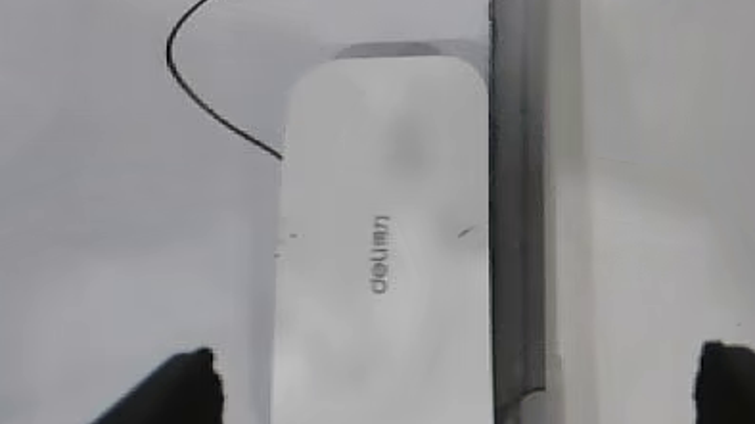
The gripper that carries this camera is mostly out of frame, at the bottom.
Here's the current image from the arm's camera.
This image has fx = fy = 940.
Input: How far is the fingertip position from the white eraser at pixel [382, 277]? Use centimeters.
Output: 14.1 cm.
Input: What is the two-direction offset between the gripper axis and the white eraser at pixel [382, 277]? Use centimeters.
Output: Left: 1.7 cm, down: 5.1 cm.
